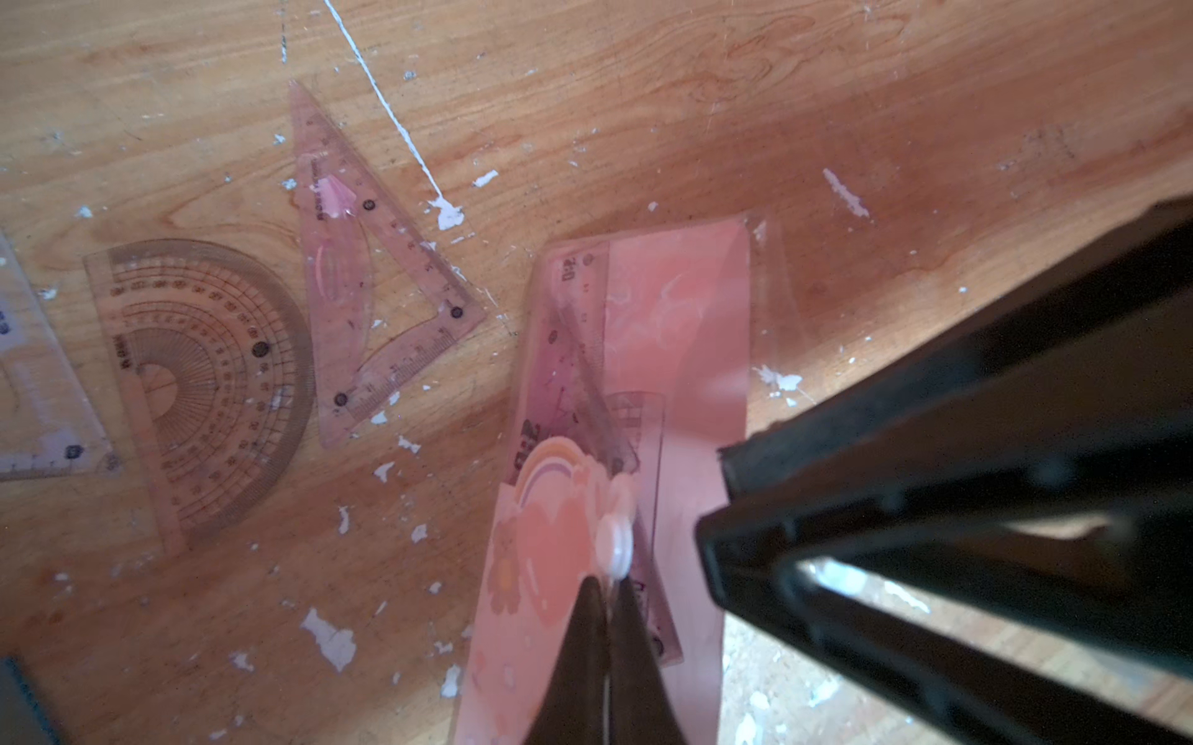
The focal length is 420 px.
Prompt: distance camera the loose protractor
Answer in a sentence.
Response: The estimated depth of the loose protractor from the camera is 13.8 cm.

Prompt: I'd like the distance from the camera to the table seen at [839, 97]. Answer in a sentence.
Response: Seen from the camera, the table lies at a depth of 20.1 cm.

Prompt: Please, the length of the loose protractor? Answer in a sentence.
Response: Lengthwise, the loose protractor comes in at around 9.1 cm.

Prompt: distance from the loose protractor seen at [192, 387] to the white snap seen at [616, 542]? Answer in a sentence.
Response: The real-world distance between the loose protractor and the white snap is approximately 14.8 cm.

